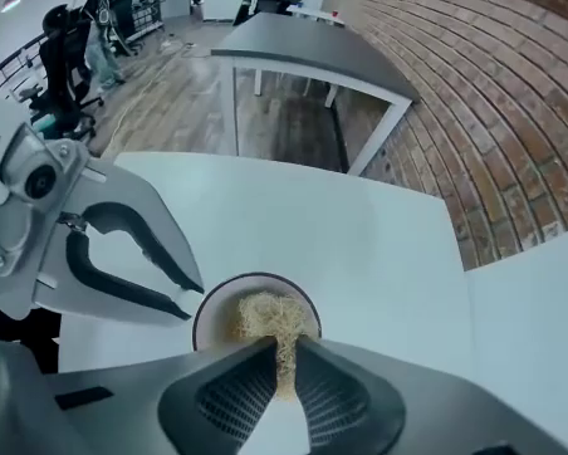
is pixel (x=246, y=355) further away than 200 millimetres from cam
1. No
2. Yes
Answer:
1
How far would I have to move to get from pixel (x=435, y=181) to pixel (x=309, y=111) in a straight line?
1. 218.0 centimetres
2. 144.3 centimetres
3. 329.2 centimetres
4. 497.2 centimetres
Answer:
2
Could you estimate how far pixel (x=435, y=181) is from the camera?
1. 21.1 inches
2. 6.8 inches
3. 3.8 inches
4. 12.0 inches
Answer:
1
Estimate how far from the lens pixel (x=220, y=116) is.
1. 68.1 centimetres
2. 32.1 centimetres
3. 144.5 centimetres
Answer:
3
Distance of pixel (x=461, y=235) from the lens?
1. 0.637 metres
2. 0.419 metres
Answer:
2
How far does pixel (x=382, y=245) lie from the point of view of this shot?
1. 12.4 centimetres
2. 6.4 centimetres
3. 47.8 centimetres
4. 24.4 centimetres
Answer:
4
